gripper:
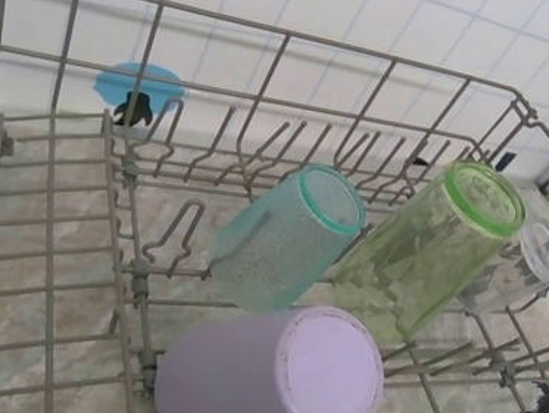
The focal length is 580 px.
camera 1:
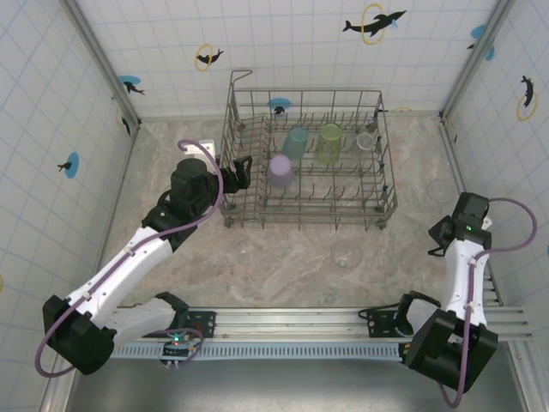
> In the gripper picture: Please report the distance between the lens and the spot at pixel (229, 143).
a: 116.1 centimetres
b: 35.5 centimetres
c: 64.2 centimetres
c
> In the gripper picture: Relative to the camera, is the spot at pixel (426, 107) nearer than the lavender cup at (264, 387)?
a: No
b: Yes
a
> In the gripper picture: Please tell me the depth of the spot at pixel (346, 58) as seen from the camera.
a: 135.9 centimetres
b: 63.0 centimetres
b
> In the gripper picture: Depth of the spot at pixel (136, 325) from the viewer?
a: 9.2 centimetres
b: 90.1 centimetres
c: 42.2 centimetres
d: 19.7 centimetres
c
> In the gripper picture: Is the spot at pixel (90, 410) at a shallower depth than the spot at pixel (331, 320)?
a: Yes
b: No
b
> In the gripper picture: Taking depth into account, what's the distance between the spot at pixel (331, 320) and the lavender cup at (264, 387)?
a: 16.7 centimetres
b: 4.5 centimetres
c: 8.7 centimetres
b
